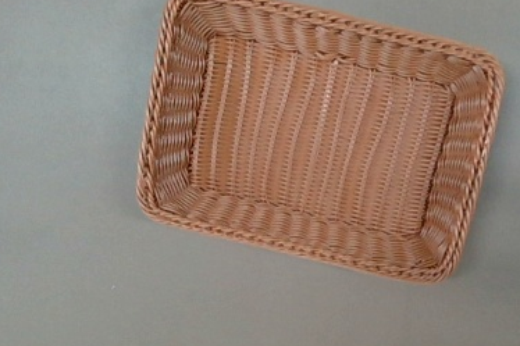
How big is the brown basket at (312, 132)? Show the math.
True span ≈ 34.5 cm
Opposite edges: (150, 93), (482, 173)
Apparent span = √((482 − 150)² + (173 − 93)²) = 342 px
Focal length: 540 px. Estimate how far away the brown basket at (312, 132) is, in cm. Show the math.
Distance = focal length × true span / apparent span = 540 × 34.5 / 342 = 54.5 cm
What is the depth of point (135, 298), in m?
0.644
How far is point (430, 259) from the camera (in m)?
0.583
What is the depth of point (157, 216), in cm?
56.5
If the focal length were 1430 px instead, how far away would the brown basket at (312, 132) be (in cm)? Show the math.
Distance = focal length × true span / apparent span = 1430 × 34.5 / 342 = 144.3 cm
